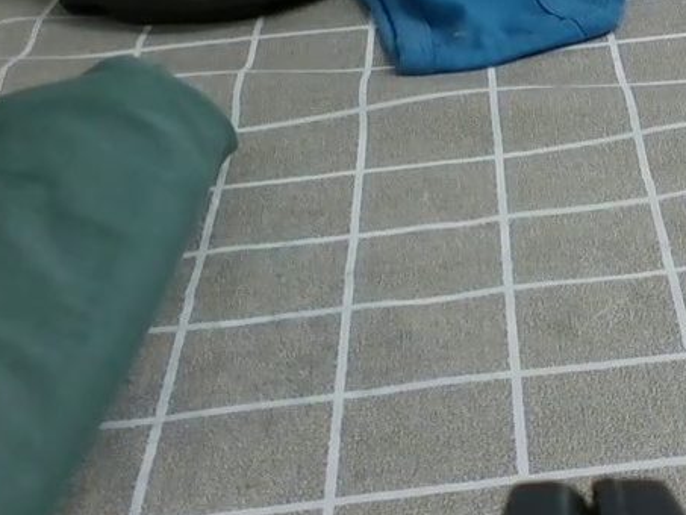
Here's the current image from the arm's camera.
how far away is the spot at (220, 141) from the camera in this shot
Measure in cm.
47.4 centimeters
What's the spatial distance between the spot at (512, 453) and the spot at (289, 371) (cm)?
7.6 centimeters
Where along the depth axis is the spot at (153, 230), counting from the camera (cm)?
41.5 centimeters
Need depth of the spot at (53, 12) from the camera. Measure in cm.
63.1 centimeters
From where this photo was taken, how far away is the spot at (512, 453) (cm)?
35.2 centimeters
